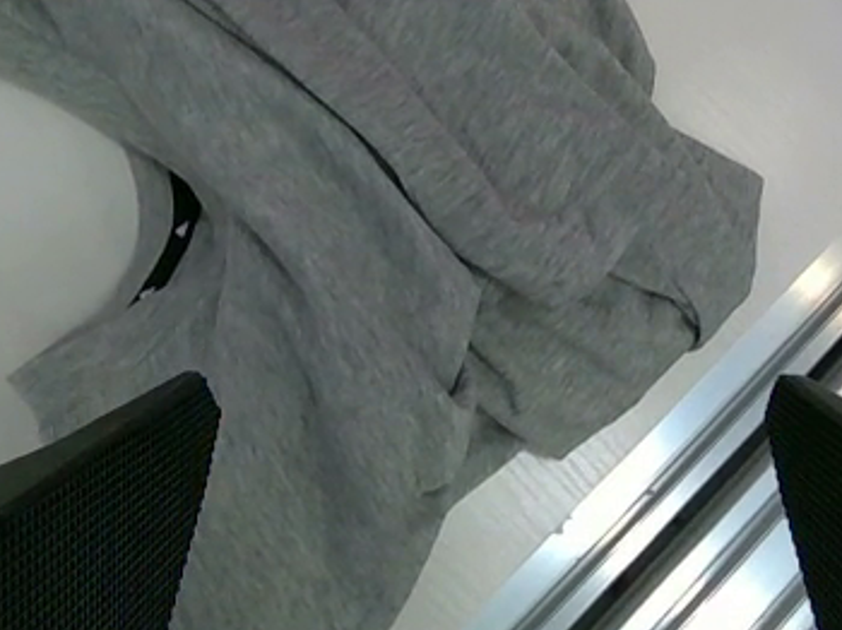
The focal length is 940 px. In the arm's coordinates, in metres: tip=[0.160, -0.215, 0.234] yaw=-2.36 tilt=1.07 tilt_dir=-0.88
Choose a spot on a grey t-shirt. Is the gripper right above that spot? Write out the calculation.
Grey t-shirt: pixel (460, 246)
Going straight down, the gripper lands at: (415, 433)
Gap right in the picture ≈ 0.015 m
Gap up in the picture ≈ 0.062 m
Picture right, in the arm's axes = (cos(yaw), sin(yaw)) = (cos(-2.36), sin(-2.36)) = (-0.710, -0.704)
Picture up, in the arm's axes = (-sin(yaw), cos(yaw)) = (0.704, -0.710)
Move = gap right · picture right + gap up · picture up = 0.015 · (-0.710, -0.704) + 0.062 · (0.704, -0.710) = (0.033, -0.055) m
New position = tip + move = (0.160, -0.215) + (0.033, -0.055) = (0.193, -0.270) m
Distance to move = √(0.033² + (-0.055)²) = 0.064 m
Lined up (within 0.02 m)? 0.064 ≥ 0.02, so no
